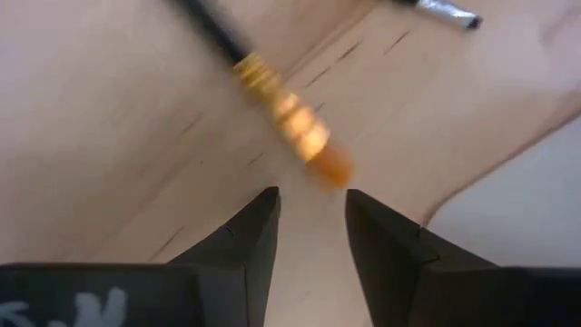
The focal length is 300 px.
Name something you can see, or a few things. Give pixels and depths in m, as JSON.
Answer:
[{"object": "tray wall", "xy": [536, 208], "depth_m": 0.171}]

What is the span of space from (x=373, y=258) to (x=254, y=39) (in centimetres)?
7.7

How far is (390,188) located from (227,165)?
73 millimetres

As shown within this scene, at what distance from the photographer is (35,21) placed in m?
0.076

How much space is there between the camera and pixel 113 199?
9.1 centimetres

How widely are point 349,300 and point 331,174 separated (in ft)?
0.210

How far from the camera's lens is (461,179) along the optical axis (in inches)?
5.77

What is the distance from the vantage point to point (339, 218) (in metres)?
0.124

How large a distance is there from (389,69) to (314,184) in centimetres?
5.6

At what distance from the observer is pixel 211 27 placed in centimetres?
9.1

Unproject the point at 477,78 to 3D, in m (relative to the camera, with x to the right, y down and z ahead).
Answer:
(0.089, -0.040, 0.137)

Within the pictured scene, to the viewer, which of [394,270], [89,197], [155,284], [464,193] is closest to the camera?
[155,284]

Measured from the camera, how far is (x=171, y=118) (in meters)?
0.092

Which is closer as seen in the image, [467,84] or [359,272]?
[359,272]

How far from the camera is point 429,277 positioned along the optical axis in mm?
55

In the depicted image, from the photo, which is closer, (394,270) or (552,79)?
(394,270)

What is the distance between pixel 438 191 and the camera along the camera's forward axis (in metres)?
0.142

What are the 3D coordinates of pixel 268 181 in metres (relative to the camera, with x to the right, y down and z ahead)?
(-0.007, 0.006, 0.109)
